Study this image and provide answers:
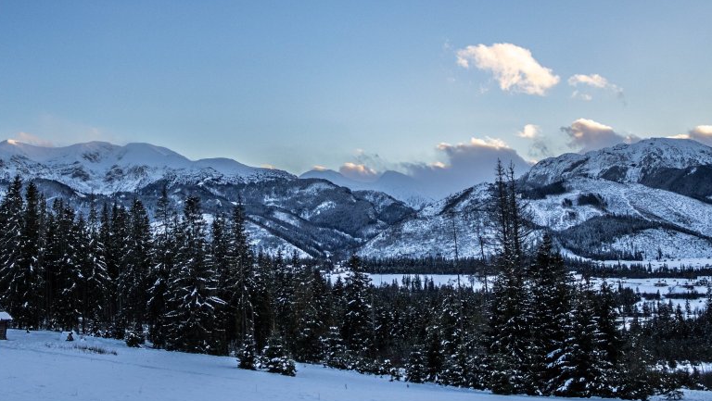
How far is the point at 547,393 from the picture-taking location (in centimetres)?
2825

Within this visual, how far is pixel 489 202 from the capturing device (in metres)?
40.9

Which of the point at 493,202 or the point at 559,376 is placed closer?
the point at 559,376

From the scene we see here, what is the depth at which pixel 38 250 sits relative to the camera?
51639mm

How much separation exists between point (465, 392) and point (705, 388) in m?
57.1

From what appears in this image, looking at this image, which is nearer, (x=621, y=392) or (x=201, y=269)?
(x=621, y=392)

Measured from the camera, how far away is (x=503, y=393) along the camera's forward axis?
87.9ft

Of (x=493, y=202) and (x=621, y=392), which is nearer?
(x=621, y=392)

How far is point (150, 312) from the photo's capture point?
50.9m

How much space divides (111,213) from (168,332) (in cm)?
3926

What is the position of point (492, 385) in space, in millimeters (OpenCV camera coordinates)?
(7059, 9545, 27113)

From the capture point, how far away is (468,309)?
182ft

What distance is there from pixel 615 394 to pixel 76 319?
165 feet

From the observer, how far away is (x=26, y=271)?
165 feet

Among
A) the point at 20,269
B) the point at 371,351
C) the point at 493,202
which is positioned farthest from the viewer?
the point at 371,351

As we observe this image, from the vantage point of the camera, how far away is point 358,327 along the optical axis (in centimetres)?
5694

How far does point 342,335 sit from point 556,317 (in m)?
31.9

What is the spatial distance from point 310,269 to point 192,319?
26.8 m

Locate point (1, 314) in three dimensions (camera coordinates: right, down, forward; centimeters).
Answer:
(-2783, 893, 4051)

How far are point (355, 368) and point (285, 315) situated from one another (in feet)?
58.1

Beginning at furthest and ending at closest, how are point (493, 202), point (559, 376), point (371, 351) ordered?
point (371, 351) → point (493, 202) → point (559, 376)

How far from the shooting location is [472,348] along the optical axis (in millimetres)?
33560

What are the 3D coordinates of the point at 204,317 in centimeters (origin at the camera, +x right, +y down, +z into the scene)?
(-1267, 974, 4336)
